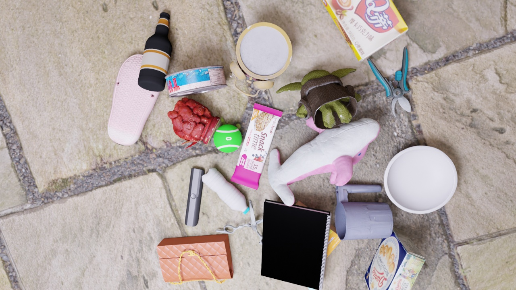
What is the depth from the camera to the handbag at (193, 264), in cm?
91.2
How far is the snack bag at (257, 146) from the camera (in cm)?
86.9
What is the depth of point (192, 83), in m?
0.789
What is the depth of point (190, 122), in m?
0.802
